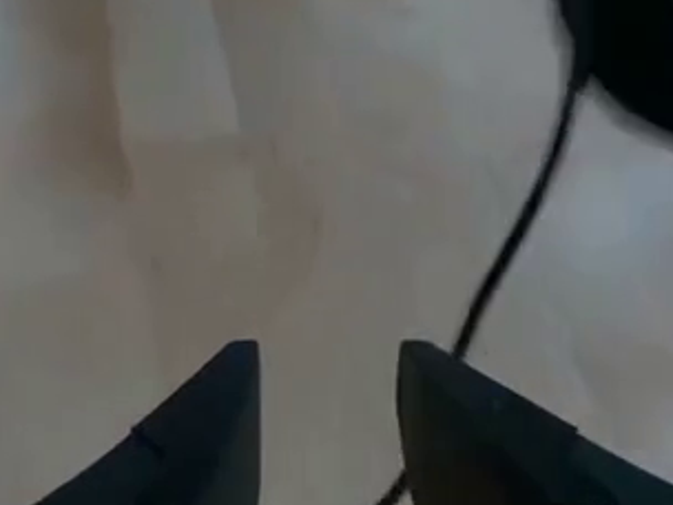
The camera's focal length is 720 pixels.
From the lens, the spot at [127, 202] is about 9.2 inches away.
Between the spot at [71, 91] and the spot at [175, 280], the lens is nearest to the spot at [175, 280].
The Euclidean distance from the spot at [71, 91] to the spot at [623, 322] measures 8.2 inches.
The range from the camera to the spot at [361, 368] is 8.5 inches.
